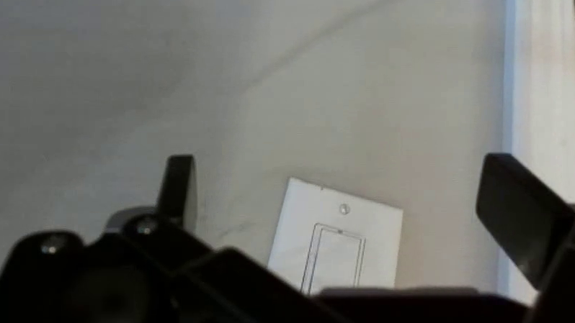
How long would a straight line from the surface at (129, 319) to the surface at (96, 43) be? 12.2 in
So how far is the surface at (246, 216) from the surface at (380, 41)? 7.1 in
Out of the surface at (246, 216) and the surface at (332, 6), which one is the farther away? the surface at (332, 6)
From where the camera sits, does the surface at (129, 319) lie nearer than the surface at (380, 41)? yep
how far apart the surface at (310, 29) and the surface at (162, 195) 12.2 in
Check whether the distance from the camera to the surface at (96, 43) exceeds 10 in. yep
